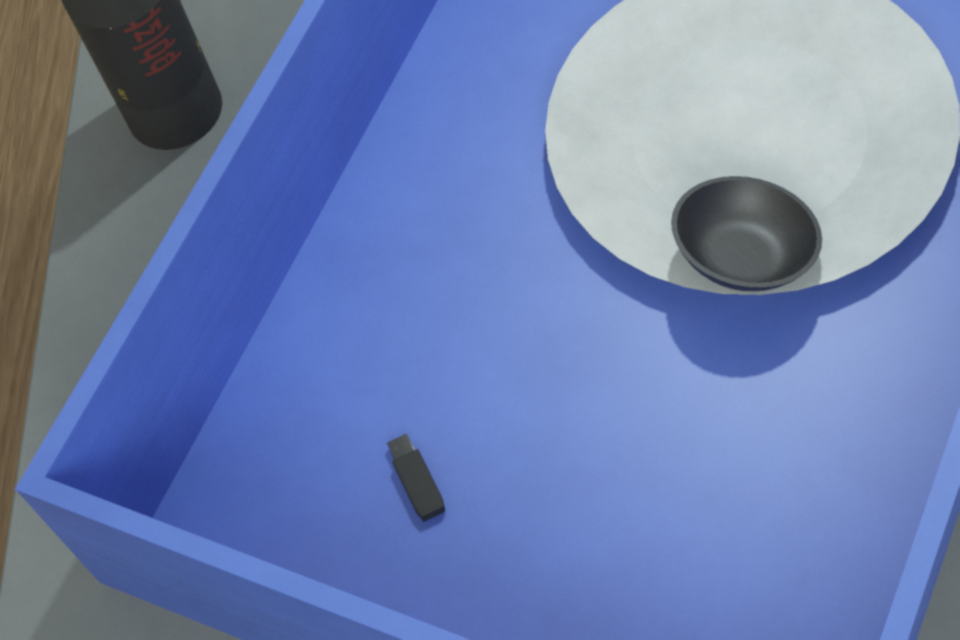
The camera sees the plate located at [753, 113] at a depth of thirty-nine inches.
The camera sees the plug located at [416, 478] at a depth of thirty-five inches.
The camera sees the bowl located at [746, 233] at a depth of thirty-seven inches.
